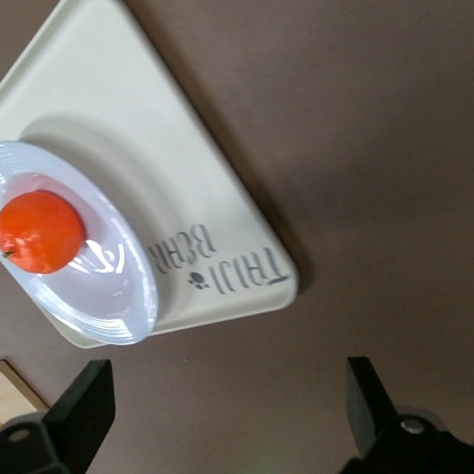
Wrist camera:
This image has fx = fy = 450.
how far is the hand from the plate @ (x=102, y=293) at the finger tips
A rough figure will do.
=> Approx. 352 mm
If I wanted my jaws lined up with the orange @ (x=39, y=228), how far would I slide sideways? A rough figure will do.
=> Left by 177 mm
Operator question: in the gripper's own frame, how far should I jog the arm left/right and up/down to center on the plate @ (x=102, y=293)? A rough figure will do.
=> Left by 155 mm, down by 70 mm
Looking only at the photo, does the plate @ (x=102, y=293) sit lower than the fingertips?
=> No
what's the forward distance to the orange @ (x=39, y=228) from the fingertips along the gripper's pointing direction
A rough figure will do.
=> Approx. 223 mm
